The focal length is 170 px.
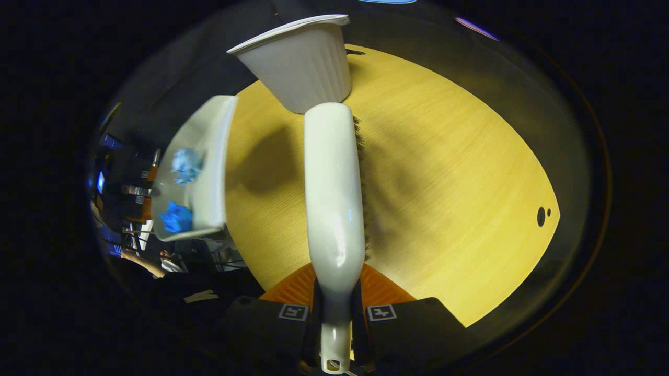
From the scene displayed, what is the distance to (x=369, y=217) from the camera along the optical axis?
0.544 ft

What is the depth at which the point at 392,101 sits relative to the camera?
0.18 metres

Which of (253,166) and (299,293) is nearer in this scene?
(299,293)

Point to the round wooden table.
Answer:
(443, 172)

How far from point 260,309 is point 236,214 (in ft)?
0.59

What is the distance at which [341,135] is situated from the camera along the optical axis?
113 mm

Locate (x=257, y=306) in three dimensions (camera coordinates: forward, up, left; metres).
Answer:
(0.060, -0.068, 0.041)

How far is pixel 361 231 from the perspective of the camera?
107mm

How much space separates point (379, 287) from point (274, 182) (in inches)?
6.80

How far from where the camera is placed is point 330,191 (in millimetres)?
106

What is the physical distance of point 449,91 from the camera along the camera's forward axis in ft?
0.54

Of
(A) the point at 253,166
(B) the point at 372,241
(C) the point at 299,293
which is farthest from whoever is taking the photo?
(A) the point at 253,166

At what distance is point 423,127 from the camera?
168mm

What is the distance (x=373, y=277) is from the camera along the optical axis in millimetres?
109

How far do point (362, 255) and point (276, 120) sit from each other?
0.23 metres

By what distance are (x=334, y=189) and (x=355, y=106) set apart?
0.512 feet

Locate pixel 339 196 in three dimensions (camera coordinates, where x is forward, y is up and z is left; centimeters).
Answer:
(10.5, -0.3, -0.3)

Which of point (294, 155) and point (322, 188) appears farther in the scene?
point (294, 155)

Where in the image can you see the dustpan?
(201, 167)
